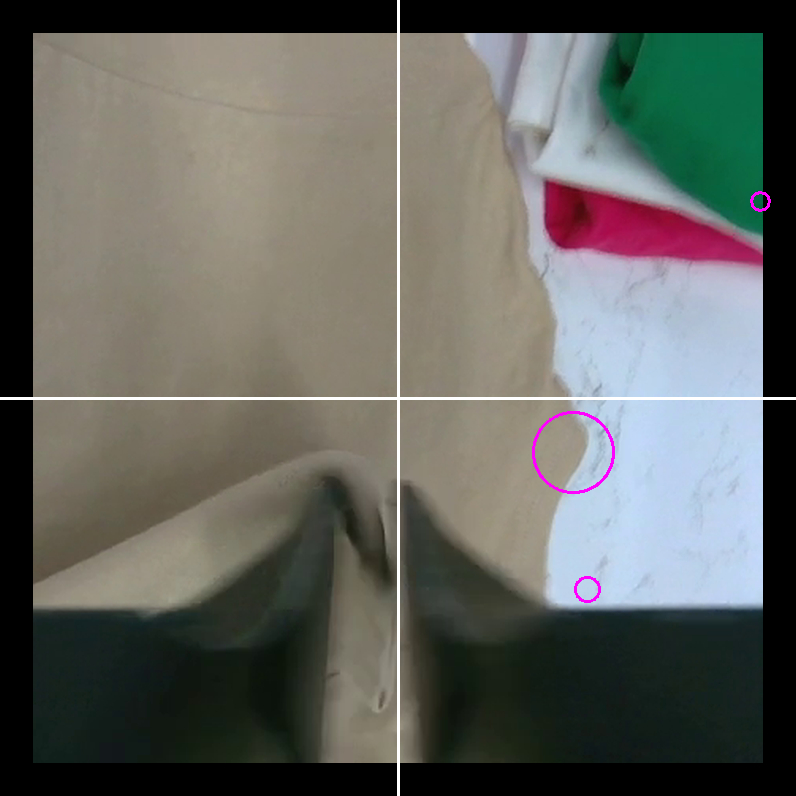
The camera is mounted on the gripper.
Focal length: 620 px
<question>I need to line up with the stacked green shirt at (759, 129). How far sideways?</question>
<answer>Right: 137 millimetres.</answer>
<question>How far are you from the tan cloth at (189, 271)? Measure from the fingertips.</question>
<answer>Around 123 millimetres.</answer>
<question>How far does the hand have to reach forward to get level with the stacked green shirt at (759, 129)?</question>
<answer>Around 133 millimetres.</answer>
